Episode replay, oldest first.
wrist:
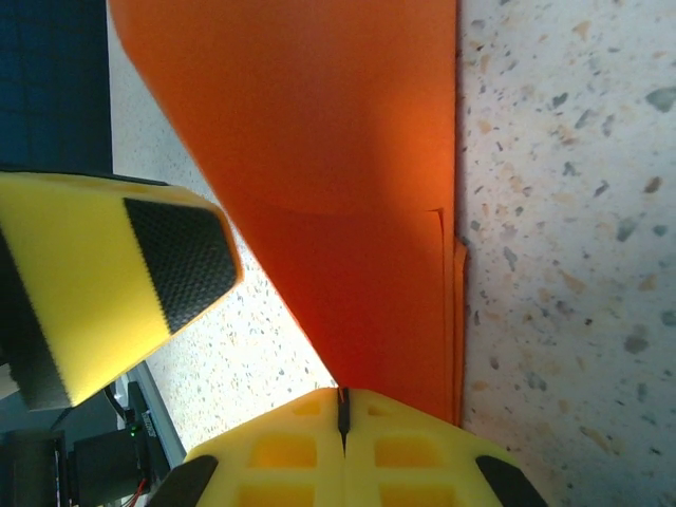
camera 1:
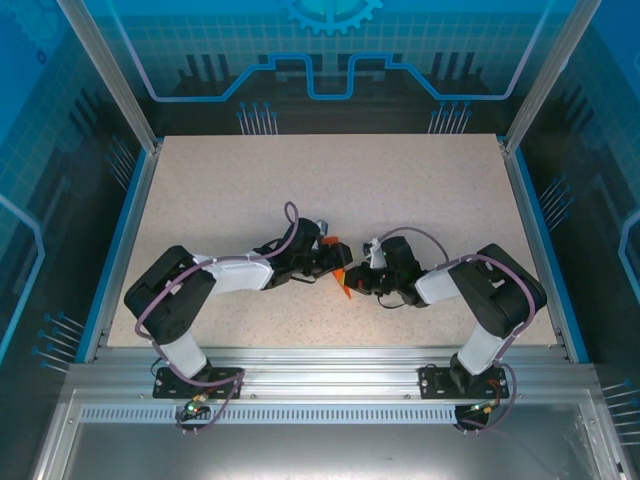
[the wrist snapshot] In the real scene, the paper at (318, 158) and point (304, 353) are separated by 74 millimetres, point to point.
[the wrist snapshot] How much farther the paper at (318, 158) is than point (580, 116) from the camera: 32 millimetres.
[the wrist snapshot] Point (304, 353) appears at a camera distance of 144 millimetres.
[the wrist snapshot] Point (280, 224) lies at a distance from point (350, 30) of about 46 millimetres.
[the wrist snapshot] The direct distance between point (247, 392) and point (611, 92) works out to 178 millimetres.
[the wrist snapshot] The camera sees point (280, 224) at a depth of 100 millimetres.
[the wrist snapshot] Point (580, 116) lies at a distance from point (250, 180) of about 69 millimetres.
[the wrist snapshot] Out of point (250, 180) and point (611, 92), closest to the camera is point (611, 92).
